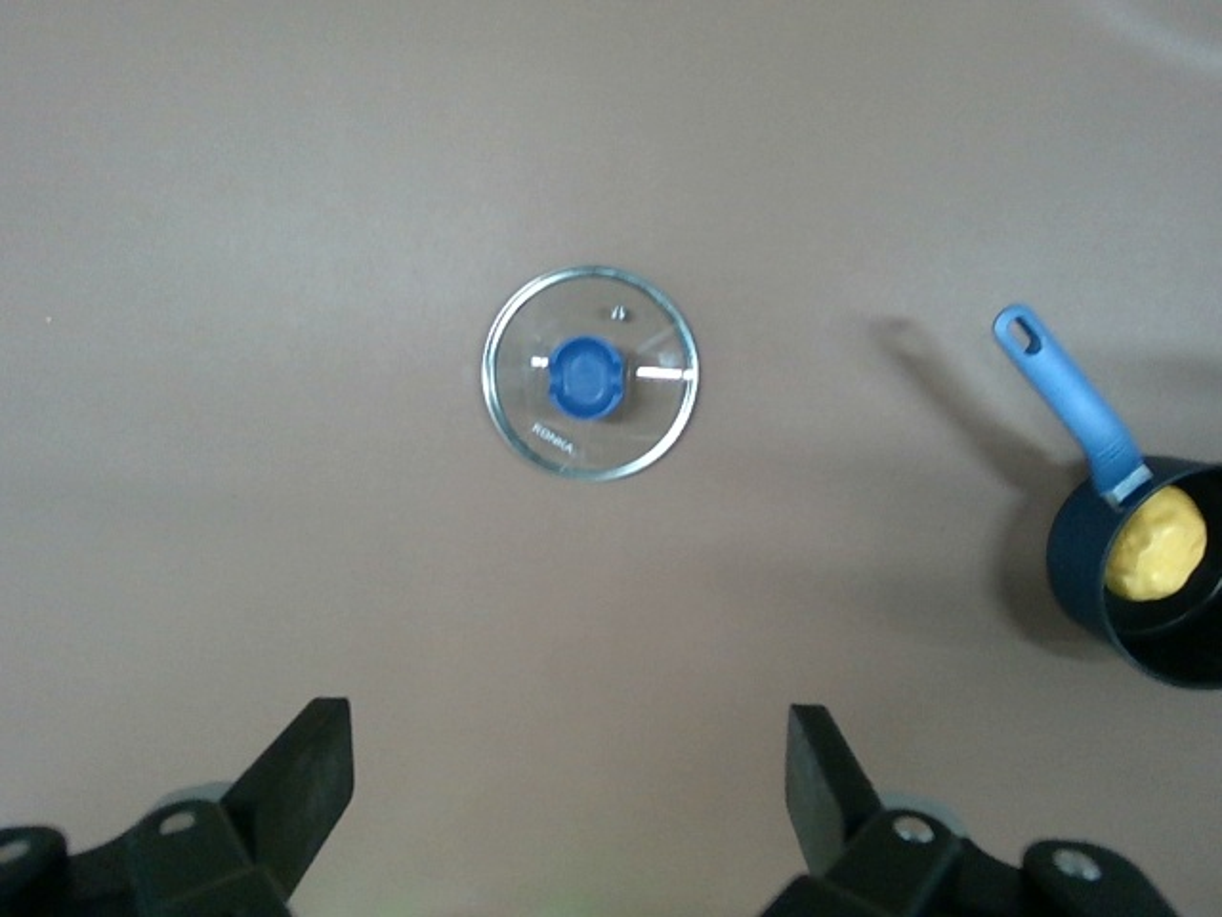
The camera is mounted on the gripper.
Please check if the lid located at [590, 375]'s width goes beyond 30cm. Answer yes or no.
no
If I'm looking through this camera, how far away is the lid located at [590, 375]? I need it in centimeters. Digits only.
54.6
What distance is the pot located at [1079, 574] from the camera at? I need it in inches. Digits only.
22.0
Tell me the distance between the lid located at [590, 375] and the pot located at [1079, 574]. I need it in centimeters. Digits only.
40.0
